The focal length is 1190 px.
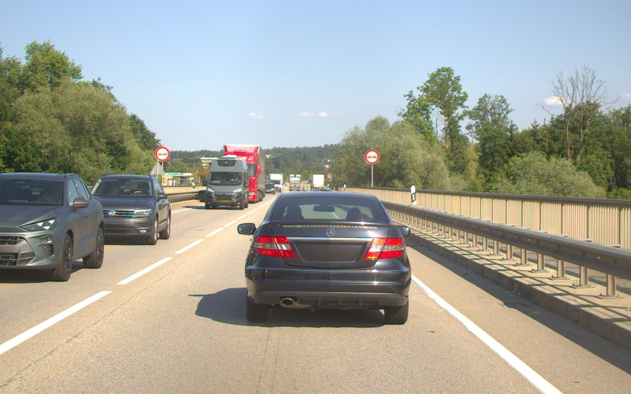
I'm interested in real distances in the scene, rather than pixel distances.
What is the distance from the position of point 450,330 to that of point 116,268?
30.3 feet

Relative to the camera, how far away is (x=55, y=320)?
42.3 feet

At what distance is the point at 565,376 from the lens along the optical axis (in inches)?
380

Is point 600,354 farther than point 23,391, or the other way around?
point 600,354

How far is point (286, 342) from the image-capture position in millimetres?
11392

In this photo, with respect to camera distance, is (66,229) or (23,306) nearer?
(23,306)

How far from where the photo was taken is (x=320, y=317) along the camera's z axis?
11.1m

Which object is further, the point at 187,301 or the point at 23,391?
the point at 187,301

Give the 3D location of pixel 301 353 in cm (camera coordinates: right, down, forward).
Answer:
(-13, 142, 1082)

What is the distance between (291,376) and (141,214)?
18.0 m

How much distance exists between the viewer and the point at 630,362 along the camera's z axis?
10.5 meters

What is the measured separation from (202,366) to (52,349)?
5.66 ft

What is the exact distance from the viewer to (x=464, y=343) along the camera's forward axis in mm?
11594

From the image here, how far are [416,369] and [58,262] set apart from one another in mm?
8205

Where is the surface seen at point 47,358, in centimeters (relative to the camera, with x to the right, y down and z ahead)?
(-230, 137, 1021)

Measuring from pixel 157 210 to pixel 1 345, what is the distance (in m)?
16.4

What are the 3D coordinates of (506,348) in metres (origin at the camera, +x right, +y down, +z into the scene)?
(1.80, 1.42, 11.26)

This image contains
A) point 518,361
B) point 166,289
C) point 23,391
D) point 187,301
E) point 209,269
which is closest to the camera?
point 23,391

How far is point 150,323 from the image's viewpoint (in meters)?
12.9

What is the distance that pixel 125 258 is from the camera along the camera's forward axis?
2363cm

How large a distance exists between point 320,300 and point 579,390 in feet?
9.54

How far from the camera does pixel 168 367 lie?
32.3 feet

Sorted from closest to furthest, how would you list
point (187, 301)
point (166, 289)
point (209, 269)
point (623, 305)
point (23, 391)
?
1. point (23, 391)
2. point (623, 305)
3. point (187, 301)
4. point (166, 289)
5. point (209, 269)
